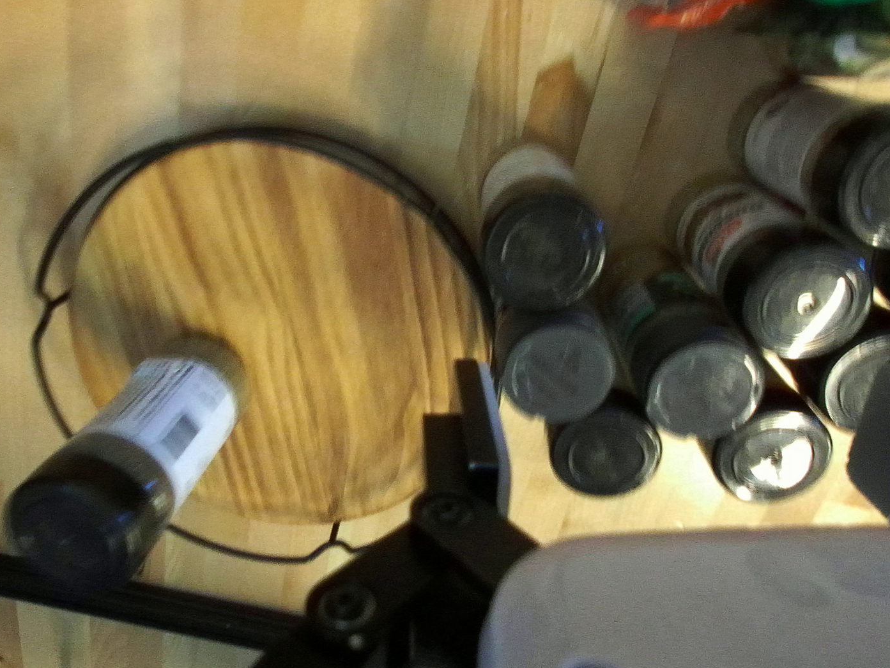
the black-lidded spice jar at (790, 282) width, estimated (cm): 4.0
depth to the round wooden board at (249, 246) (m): 0.333
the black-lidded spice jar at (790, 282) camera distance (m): 0.231
